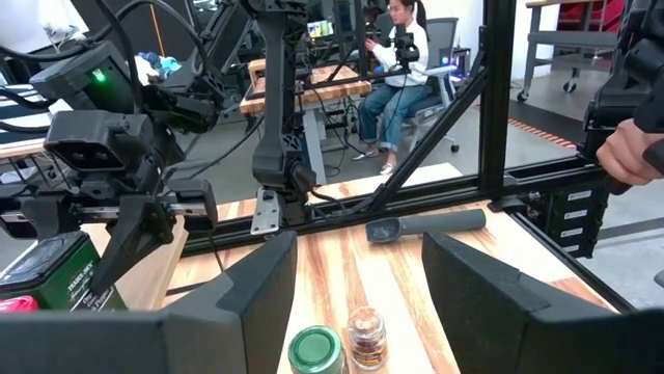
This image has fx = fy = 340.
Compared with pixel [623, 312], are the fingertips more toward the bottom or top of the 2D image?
The fingertips are closer to the top edge than pixel [623, 312].
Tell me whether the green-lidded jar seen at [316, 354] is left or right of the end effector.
Easy: left.
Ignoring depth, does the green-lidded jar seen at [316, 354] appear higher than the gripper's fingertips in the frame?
No.
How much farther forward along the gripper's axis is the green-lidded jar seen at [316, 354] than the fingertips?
Approximately 0.112m.
